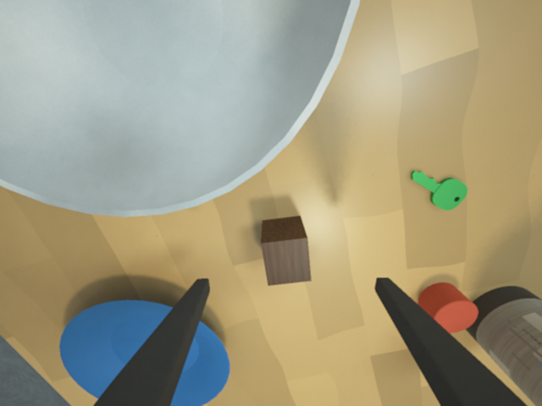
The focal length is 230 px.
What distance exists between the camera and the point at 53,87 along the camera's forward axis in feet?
0.417

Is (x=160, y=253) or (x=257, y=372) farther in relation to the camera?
(x=257, y=372)

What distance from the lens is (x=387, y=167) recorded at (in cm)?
16.3

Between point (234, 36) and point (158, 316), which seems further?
point (158, 316)

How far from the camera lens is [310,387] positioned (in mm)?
249

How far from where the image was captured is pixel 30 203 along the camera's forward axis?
0.170 metres

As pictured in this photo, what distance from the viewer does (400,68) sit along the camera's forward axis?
141 mm

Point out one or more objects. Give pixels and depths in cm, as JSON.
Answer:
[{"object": "plate", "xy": [121, 336], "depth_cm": 21.4}, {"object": "key", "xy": [442, 190], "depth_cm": 16.6}, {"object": "block", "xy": [285, 250], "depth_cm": 14.7}, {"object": "cylinder", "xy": [448, 306], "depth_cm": 18.1}]

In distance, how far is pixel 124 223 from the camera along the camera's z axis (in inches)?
6.96

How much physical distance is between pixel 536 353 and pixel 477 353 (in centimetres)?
9.0

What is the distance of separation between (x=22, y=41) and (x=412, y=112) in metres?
0.226

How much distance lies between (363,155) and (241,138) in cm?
8.8

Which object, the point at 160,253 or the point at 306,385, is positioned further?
the point at 306,385

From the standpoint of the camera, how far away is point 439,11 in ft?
0.430

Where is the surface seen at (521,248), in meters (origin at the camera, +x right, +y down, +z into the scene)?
(0.205, 0.037, 0.188)

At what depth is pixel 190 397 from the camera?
228mm

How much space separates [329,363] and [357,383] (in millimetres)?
47

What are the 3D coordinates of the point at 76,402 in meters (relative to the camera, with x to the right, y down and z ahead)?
(-0.215, 0.220, 0.254)
